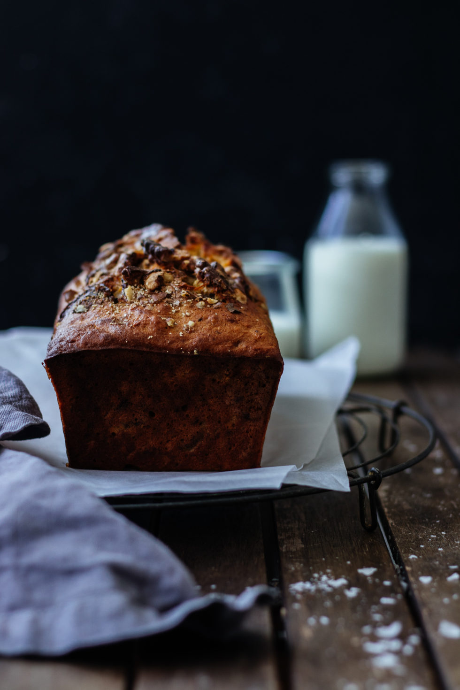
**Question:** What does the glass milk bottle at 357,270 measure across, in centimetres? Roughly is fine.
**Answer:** Around 7 centimetres.

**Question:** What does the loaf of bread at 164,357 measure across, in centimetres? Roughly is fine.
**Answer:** Around 10 centimetres.

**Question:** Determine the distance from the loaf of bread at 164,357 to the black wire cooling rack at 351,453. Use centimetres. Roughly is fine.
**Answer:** Around 13 centimetres.

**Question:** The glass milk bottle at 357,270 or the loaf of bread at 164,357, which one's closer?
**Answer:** The loaf of bread.

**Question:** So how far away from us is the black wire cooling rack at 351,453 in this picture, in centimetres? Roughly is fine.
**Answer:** Around 49 centimetres.

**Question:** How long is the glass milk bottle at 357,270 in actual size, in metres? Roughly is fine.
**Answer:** Around 0.15 metres.

